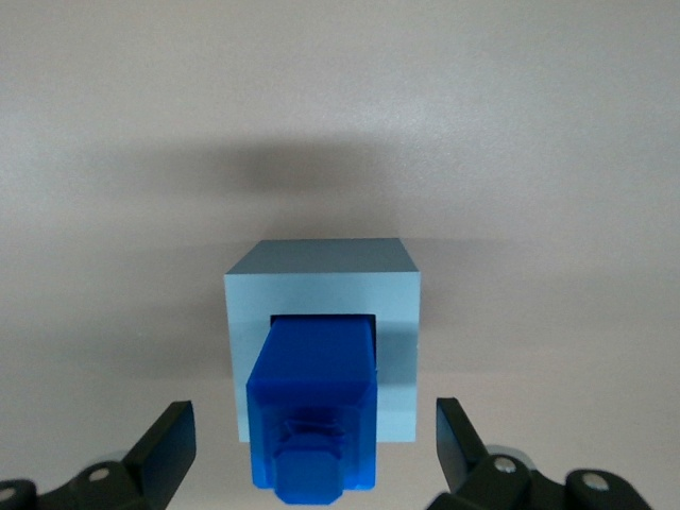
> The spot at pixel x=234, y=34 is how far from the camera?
23.8 cm
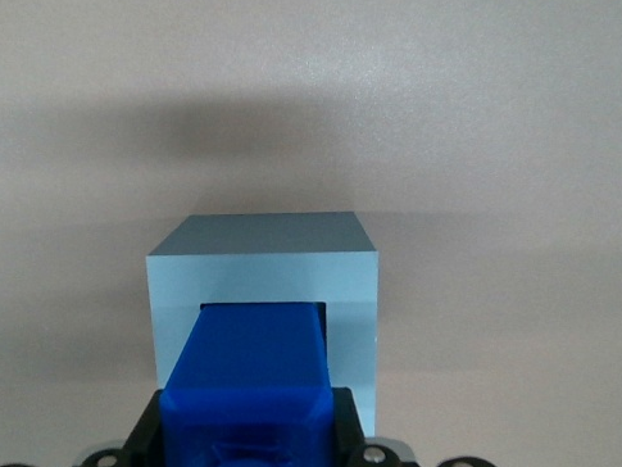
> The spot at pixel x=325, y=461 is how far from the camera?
13.4 cm
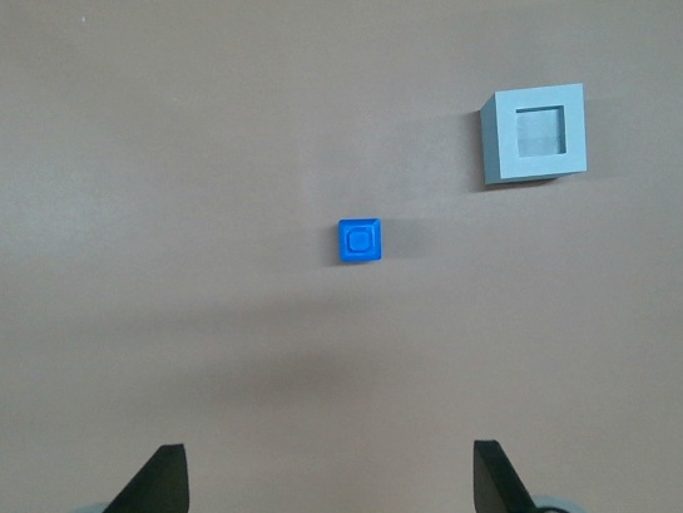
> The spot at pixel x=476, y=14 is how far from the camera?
57.3 cm
